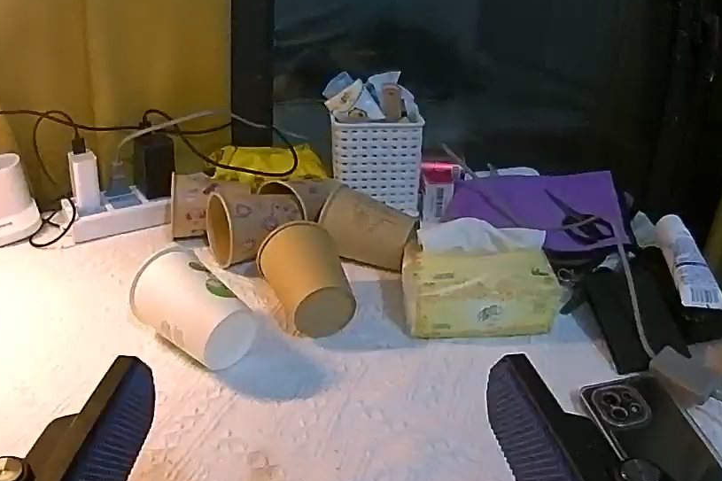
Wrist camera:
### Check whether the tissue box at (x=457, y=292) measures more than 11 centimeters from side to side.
no

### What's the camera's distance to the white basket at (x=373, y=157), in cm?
Its depth is about 59.6 centimeters.

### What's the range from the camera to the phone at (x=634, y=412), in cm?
I'd say 31.5 centimeters.

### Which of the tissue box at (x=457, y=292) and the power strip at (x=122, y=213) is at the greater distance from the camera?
the power strip

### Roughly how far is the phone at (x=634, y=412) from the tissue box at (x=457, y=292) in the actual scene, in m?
Around 0.165 meters, point to point.

